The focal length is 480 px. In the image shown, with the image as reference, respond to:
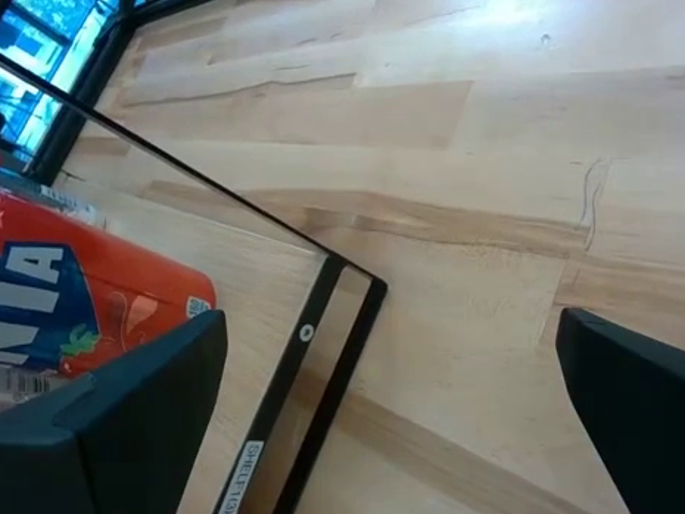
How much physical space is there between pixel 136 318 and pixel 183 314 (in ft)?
0.076

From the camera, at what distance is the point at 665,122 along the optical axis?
193 mm

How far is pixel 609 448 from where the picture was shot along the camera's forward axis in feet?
0.295

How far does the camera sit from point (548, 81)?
24.2cm

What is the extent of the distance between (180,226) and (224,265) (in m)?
0.060

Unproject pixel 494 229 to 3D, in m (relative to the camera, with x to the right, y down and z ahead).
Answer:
(0.071, -0.013, 0.222)

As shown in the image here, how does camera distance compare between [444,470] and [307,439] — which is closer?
[444,470]

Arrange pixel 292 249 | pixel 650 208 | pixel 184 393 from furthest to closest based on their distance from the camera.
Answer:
pixel 292 249 > pixel 650 208 > pixel 184 393

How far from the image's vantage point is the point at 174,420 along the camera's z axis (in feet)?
0.259

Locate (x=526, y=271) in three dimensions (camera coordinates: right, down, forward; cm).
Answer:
(7.9, 0.6, 20.3)

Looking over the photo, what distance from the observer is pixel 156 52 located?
587mm

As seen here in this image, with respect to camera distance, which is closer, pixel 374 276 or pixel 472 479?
pixel 472 479

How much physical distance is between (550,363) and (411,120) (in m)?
0.168

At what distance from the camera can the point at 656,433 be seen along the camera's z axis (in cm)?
7.9

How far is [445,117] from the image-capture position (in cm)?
27.4

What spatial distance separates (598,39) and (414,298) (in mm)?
159

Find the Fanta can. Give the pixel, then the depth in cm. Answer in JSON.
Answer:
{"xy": [19, 315], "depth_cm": 17.8}

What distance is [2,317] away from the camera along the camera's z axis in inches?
6.86
